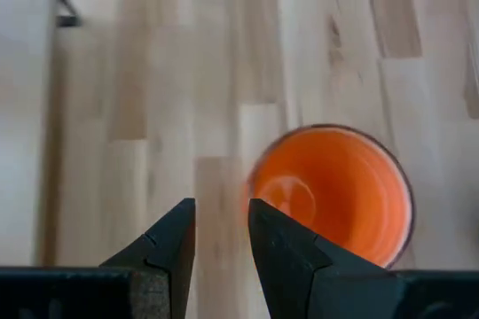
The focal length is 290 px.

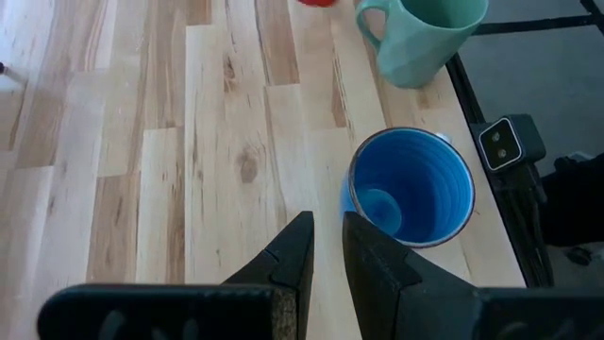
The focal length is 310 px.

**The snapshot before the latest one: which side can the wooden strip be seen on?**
right

